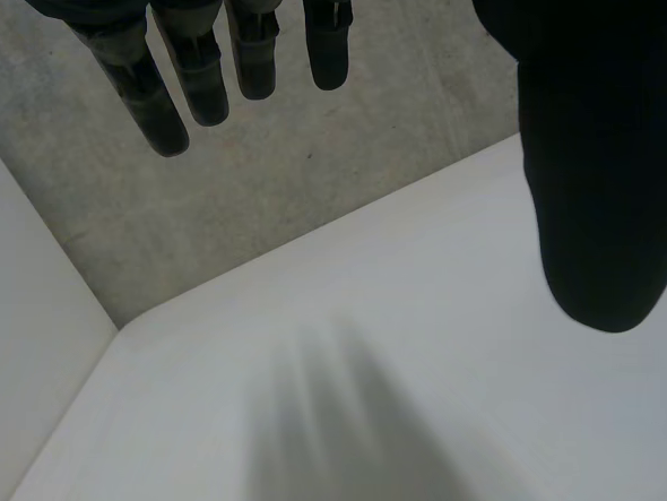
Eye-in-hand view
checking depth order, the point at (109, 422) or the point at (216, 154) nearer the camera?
the point at (109, 422)
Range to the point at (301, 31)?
approx. 59.0 centimeters
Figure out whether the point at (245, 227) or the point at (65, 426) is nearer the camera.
the point at (65, 426)
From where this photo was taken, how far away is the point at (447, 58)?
approx. 63.3 centimeters
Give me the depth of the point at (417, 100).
approx. 64.1 centimeters
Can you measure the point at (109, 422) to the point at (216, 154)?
approx. 36.3 centimeters
